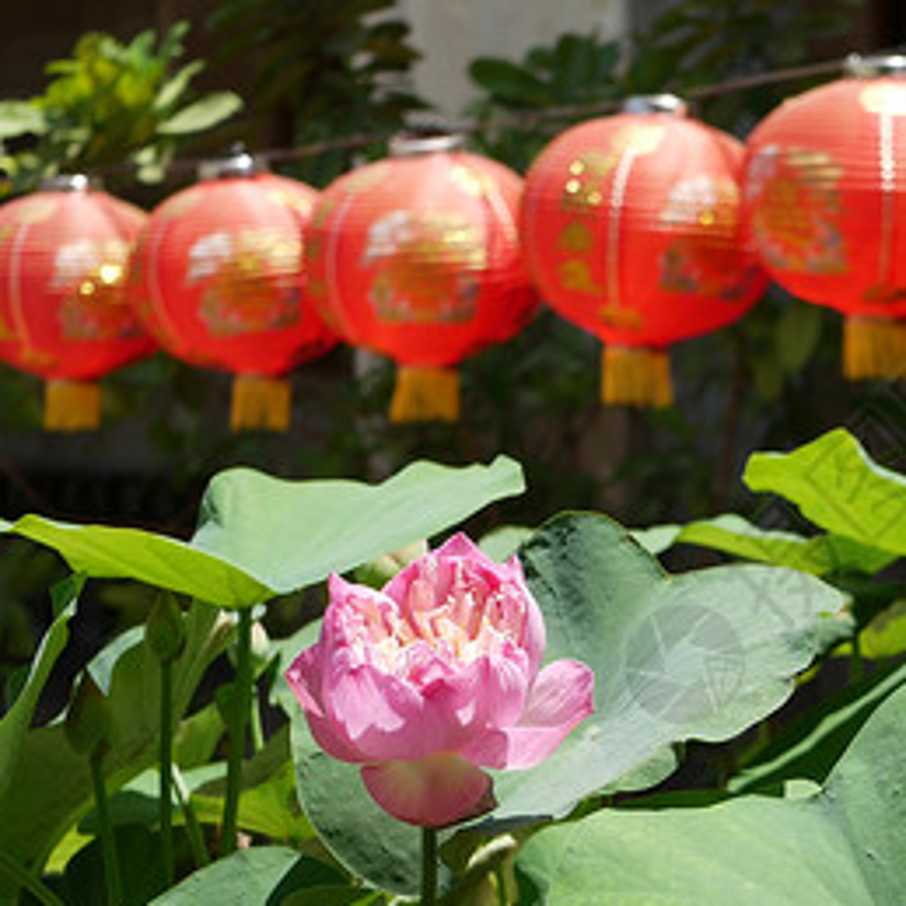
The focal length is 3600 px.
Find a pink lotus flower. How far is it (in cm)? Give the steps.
Location: (439, 683)
Edge pixels: (302, 704), (585, 666)
Span in pixels = √((585 - 302)² + (704 - 666)²) = 286 px
True span ≈ 14.5 cm
Distance = focal length × true span / span in pixels = 3600 × 14.5 / 286 = 182.5 cm
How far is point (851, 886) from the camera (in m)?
1.886
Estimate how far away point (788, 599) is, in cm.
210.9
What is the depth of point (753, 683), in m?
2.046
